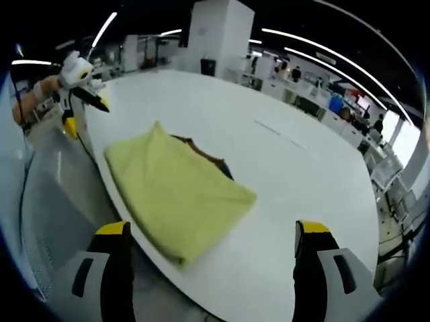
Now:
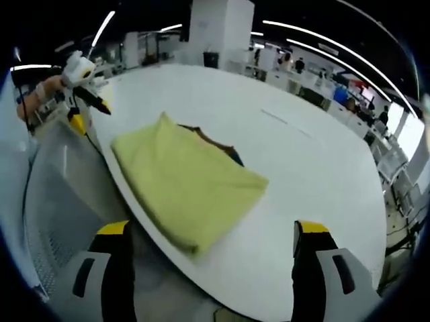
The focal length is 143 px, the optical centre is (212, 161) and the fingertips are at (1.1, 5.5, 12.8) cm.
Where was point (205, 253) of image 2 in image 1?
[192, 264]
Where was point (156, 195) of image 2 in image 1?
[146, 206]
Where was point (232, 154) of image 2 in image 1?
[222, 167]
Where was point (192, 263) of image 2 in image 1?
[179, 273]
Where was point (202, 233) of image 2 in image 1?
[190, 245]
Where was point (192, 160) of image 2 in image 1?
[183, 172]
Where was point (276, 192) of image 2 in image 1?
[264, 206]
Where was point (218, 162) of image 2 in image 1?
[208, 175]
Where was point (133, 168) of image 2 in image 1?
[125, 178]
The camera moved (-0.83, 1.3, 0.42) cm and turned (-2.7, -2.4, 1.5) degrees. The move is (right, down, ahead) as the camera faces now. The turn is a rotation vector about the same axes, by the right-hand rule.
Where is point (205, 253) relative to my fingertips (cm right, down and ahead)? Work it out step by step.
Same point in image 1: (192, 264)
Lens distortion: too large to triangulate
Depth ~ 17.9 cm
Right of the camera ~ -0.9 cm
Down from the camera ~ 13.7 cm
From the fingertips = (right, down, depth) - fingertips = (-0.9, 13.7, 17.9) - (1.1, 5.5, 12.8) = (-2.0, 8.2, 5.1) cm
Between the fingers? no
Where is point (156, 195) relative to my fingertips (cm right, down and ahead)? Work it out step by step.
Same point in image 1: (146, 206)
Lens distortion: too large to triangulate
Depth ~ 24.0 cm
Right of the camera ~ -10.1 cm
Down from the camera ~ 6.3 cm
From the fingertips = (right, down, depth) - fingertips = (-10.1, 6.3, 24.0) - (1.1, 5.5, 12.8) = (-11.2, 0.8, 11.2) cm
Between the fingers? no
